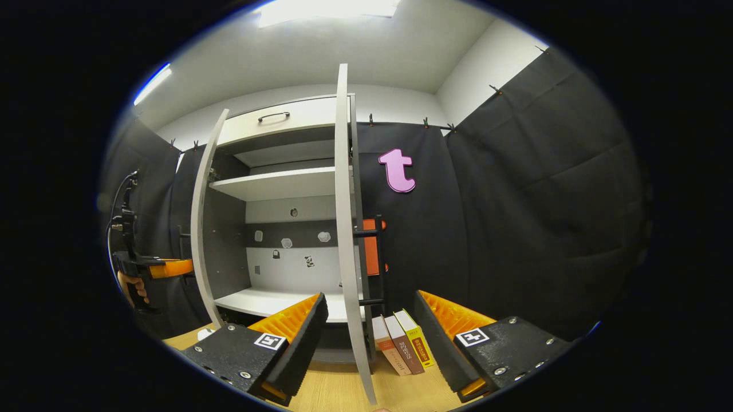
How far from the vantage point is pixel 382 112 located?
1.085 meters

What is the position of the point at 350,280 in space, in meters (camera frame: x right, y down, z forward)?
(-0.013, 0.060, 0.130)

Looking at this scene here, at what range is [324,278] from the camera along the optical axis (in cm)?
53.0

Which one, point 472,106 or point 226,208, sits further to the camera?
point 472,106

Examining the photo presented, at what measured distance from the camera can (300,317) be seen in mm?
99

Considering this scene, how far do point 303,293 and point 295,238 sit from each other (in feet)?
0.658

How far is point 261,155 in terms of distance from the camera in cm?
45.9

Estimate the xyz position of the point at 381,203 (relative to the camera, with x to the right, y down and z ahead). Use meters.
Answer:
(0.051, -0.028, 0.691)

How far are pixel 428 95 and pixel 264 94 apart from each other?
4.400ft

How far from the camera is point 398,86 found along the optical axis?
3.879 ft

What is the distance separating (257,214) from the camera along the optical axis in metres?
0.535

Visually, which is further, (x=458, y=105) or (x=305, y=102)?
(x=458, y=105)

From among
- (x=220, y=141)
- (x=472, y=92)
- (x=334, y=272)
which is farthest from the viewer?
(x=472, y=92)

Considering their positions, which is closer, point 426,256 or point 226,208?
point 226,208

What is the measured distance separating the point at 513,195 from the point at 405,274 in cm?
50.7

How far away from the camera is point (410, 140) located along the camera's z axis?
0.765 meters

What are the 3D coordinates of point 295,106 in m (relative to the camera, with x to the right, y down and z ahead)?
(-0.181, -0.297, 0.368)

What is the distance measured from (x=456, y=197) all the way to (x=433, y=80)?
1.219 metres

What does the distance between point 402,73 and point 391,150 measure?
0.977m

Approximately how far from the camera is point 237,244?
455mm

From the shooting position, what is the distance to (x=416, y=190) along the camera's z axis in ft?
2.334

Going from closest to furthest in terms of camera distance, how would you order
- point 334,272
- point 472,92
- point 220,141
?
point 220,141
point 334,272
point 472,92

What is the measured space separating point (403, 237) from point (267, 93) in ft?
4.877
